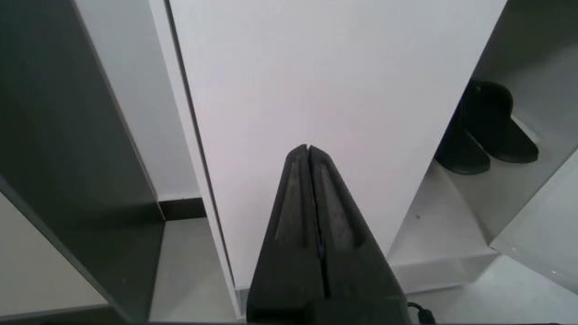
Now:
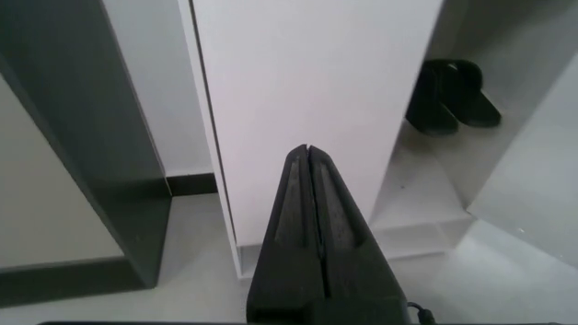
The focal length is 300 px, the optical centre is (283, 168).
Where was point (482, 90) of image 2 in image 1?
[512, 116]
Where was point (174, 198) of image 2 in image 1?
[167, 223]
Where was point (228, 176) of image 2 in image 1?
[226, 223]
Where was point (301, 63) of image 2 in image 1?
[316, 103]
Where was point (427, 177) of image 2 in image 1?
[444, 205]
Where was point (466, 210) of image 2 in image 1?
[489, 245]
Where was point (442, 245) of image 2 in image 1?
[460, 279]
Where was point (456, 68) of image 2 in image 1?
[480, 91]
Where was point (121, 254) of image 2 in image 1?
[105, 302]
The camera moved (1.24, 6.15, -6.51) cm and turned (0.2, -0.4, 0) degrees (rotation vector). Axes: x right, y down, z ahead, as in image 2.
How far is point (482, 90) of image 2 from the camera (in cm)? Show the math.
Match in image 1: (512, 116)
Lens distortion: small
Corrected for the turn = (512, 116) rotated by (-0.2, 0.4, 0) degrees = (515, 117)
Parallax in x = 515 - 482 = 33 px
Pixels from centre = 515 - 283 = 232 px
Depth = (focal length * move right - pixels from centre * move ahead) / parallax = (300 * 1.24 - 232 * (-6.51)) / 33 = (372 - (-1510.32)) / 33 = 1882.32 / 33 = 57.0 cm
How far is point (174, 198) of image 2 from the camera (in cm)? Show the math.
Match in image 1: (167, 223)
Lens distortion: small
Corrected for the turn = (167, 223) rotated by (-0.2, 0.4, 0) degrees = (169, 224)
Parallax in y = 224 - 198 = 26 px
Pixels from centre = 224 - 168 = 56 px
Depth = (focal length * move down - pixels from centre * move ahead) / parallax = (300 * 6.15 - 56 * (-6.51)) / 26 = (1845 - (-364.56)) / 26 = 2209.56 / 26 = 85.0 cm
